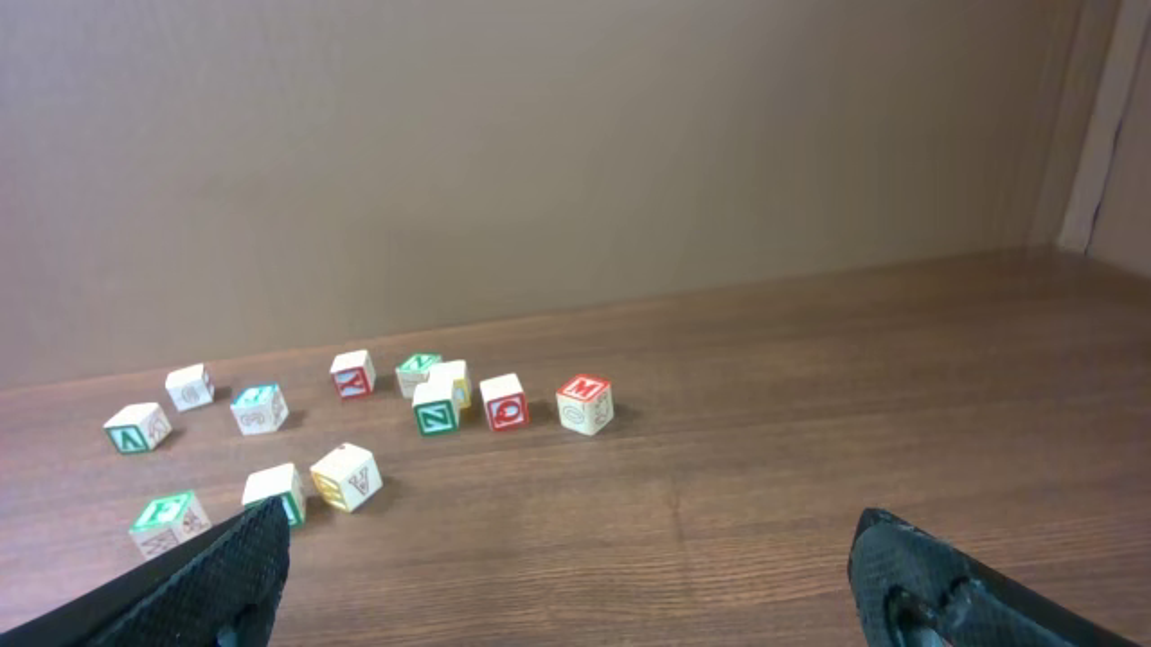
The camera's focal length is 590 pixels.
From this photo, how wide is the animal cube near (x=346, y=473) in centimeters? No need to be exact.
Around 4 cm, I'd say.
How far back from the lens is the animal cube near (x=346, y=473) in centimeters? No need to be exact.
About 38 cm from the camera.
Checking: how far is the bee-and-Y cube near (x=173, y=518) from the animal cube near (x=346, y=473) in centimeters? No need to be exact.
They're about 11 cm apart.
